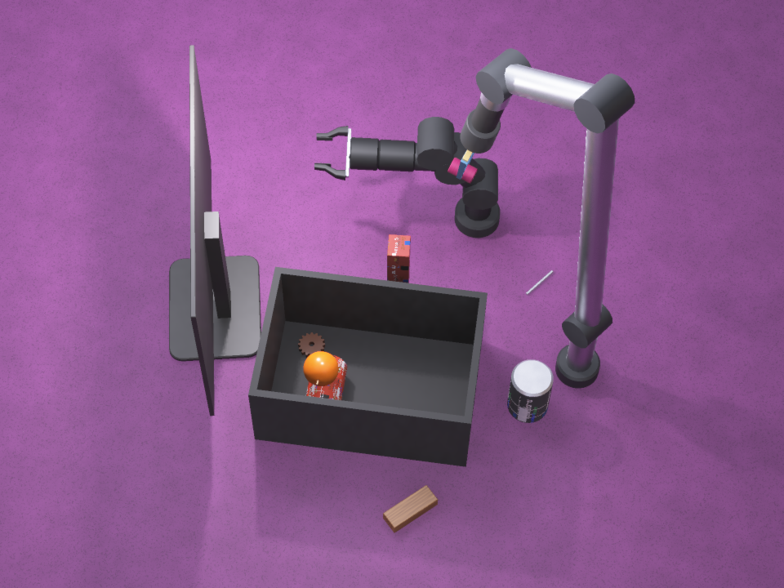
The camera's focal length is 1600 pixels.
Operator: How far does the camera sit from the can seen at (530, 390)?
A. 4.04 meters
B. 5.88 meters
C. 8.55 meters
D. 2.78 meters
Robot: D. 2.78 meters
Operator: How far back from the lens is the cylinder seen at (467, 172)?
A. 4.80 meters
B. 2.75 meters
Robot: B. 2.75 meters
Operator: Is the gear seen at (311, 340) in excess of 1.5 meters from the lens?
A. Yes
B. No
Robot: A. Yes
Operator: distance from camera to point (432, 334)?
A. 6.31 meters
B. 1.37 meters
C. 2.94 meters
Robot: C. 2.94 meters
Operator: How far does the camera sit from point (318, 437)?
A. 0.70 meters
B. 1.40 meters
C. 2.80 meters
D. 5.61 meters
Robot: C. 2.80 meters
Operator: How far from the camera would you say the block seen at (410, 509) is?
A. 0.74 meters
B. 1.43 meters
C. 0.38 meters
D. 2.76 meters
Robot: D. 2.76 meters
